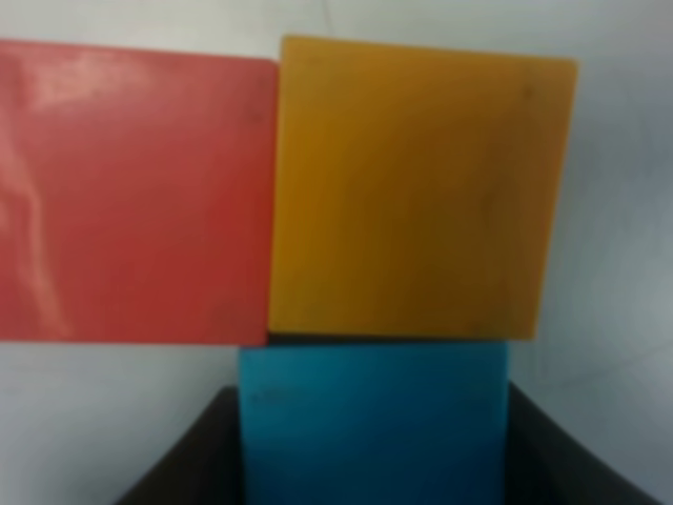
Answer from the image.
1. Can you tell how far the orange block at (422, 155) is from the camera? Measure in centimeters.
8.7 centimeters
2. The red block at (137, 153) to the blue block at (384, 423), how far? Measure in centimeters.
5.5 centimeters
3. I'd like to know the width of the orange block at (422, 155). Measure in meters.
0.039 meters
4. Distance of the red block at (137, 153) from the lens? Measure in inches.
3.4 inches
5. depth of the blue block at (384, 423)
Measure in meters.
0.101 meters
